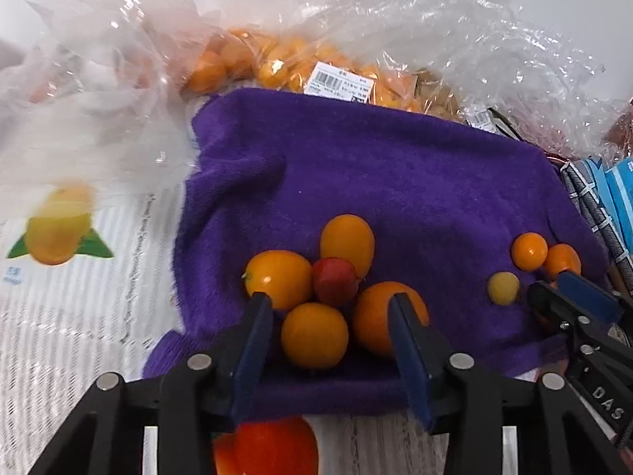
**Question:** If this image were shown on a transparent display and viewed from its front, is the small red fruit at pixel <333, 275> to the right or left of the yellow-green fruit at pixel <503, 285>?
**Answer:** left

**Question:** If this photo were mirrored top-to-bottom, would the yellow-green fruit at pixel <503, 285> appear on the left or right of the small red fruit at pixel <333, 275>?
**Answer:** right

